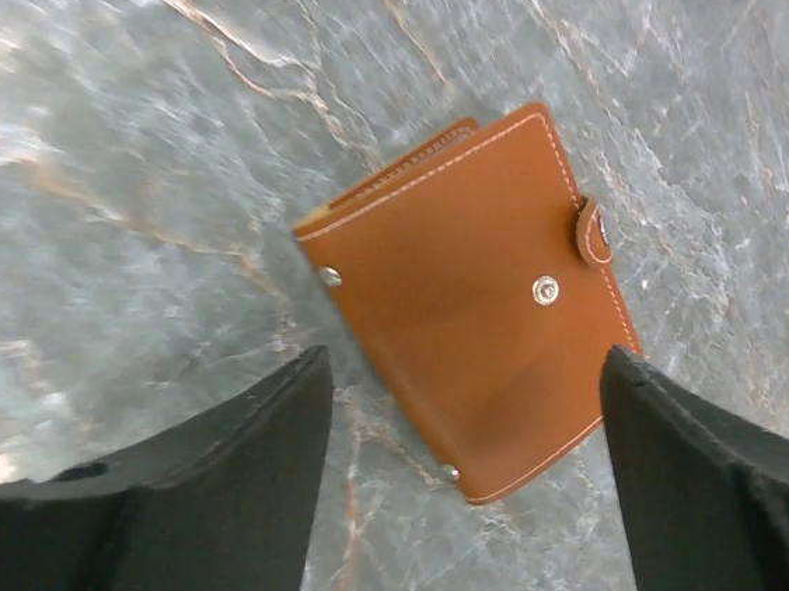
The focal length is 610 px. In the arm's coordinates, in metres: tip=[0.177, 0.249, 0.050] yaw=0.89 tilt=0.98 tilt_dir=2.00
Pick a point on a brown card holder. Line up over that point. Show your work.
Brown card holder: pixel (457, 251)
Spot straight below the gripper: (415, 344)
Error right in the image ~ 0.011 m
Error up in the image ~ 0.027 m
Image right, in the arm's axes = (cos(yaw), sin(yaw)) = (cos(0.89), sin(0.89)) = (0.629, 0.777)
Image up, in the arm's axes = (-sin(yaw), cos(yaw)) = (-0.777, 0.629)
Move = error right * image right + error up * image up = 0.011 * (0.629, 0.777) + 0.027 * (-0.777, 0.629) = (-0.014, 0.026) m
New position = tip + move = (0.177, 0.249) + (-0.014, 0.026) = (0.163, 0.275) m
Length of the move = sqrt((-0.014)**2 + 0.026**2) = 0.030 m
Lined up before moving (within 0.02 m)? 0.030 >= 0.02, so no
